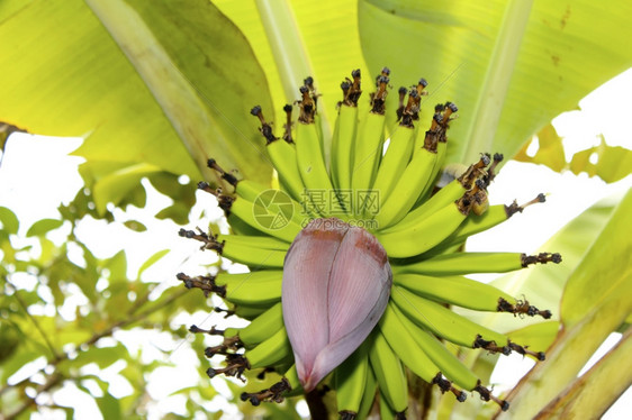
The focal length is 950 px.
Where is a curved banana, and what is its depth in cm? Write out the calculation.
Location: (478, 263)
Edge pixels: (405, 268), (560, 257)
Size in pixels = √((560 − 405)² + (268 − 257)²) = 155 px
True size ≈ 14.2 cm
Depth = focal length × true size / size in pixels = 950 × 14.2 / 155 = 87.0 cm
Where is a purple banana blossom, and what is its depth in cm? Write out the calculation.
Location: (333, 294)
Edge pixels: (308, 391), (346, 225)
Size in pixels = √((346 − 308)² + (391 − 225)²) = 170 px
True size ≈ 13.8 cm
Depth = focal length × true size / size in pixels = 950 × 13.8 / 170 = 77.1 cm
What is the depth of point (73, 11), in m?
1.173
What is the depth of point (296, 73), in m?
1.135
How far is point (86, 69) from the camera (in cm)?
121.6
